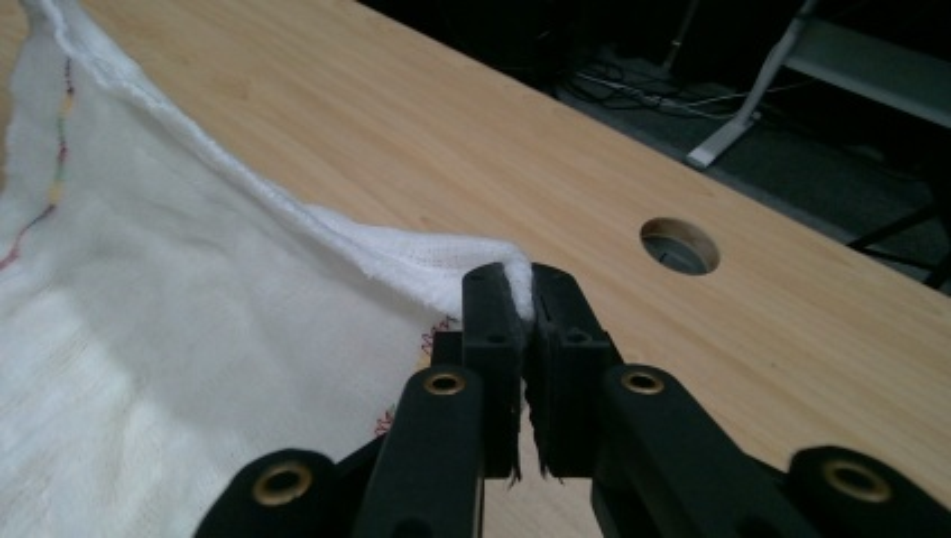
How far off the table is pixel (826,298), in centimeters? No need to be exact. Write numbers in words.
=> zero centimetres
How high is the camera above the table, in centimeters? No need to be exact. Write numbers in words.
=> twenty centimetres
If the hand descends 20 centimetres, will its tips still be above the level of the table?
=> no
